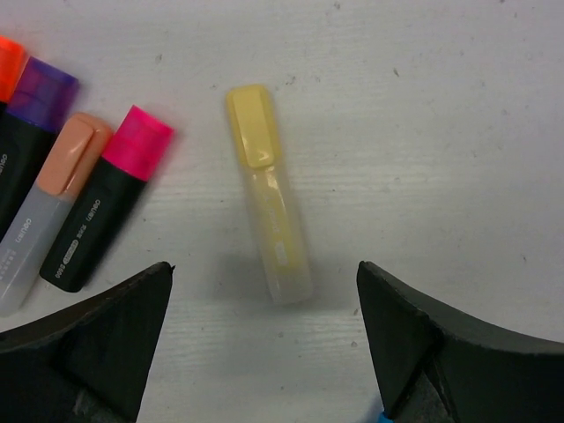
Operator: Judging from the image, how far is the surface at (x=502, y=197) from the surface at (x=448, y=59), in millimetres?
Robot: 84 millimetres
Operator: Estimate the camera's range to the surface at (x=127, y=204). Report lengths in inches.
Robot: 7 inches
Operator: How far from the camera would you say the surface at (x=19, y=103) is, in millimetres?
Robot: 178 millimetres
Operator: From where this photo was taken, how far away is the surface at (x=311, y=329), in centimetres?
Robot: 19 centimetres
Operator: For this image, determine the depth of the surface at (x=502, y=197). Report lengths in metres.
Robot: 0.19 metres
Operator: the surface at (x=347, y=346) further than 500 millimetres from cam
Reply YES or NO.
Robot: NO
